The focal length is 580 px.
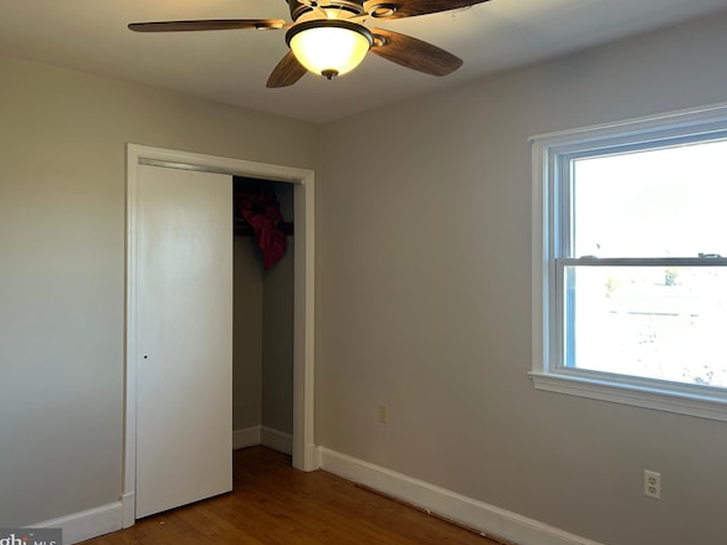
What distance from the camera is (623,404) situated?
8.83ft

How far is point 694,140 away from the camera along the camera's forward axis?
2.55 metres

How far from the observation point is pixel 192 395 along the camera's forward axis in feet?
11.9

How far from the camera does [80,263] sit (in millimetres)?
3117

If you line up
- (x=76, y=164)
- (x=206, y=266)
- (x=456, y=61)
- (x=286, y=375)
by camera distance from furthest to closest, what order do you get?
(x=286, y=375)
(x=206, y=266)
(x=76, y=164)
(x=456, y=61)

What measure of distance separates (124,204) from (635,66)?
2.75 m

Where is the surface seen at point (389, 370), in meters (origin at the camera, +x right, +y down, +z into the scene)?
(0.17, 0.64, 3.76)

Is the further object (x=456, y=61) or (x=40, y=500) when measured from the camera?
(x=40, y=500)

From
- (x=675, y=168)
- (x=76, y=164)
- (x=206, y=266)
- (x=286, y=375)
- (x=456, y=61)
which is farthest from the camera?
(x=286, y=375)

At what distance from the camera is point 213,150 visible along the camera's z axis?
3653mm

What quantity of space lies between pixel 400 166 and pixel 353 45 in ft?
6.52

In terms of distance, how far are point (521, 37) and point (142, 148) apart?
7.09 ft

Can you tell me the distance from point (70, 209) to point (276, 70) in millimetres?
1612

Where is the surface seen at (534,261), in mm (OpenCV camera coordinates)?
(892, -59, 3002)

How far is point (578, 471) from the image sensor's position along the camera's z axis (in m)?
2.83

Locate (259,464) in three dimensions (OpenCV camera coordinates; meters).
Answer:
(-0.78, 1.44, 4.33)

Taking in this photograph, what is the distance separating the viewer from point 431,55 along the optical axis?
200 centimetres

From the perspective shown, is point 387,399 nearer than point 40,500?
No

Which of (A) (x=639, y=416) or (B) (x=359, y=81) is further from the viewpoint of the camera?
(B) (x=359, y=81)

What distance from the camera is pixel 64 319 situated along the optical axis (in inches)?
120

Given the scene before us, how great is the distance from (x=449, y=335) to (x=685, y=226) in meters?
1.37

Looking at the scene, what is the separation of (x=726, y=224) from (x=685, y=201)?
197 mm

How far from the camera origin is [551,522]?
293 centimetres
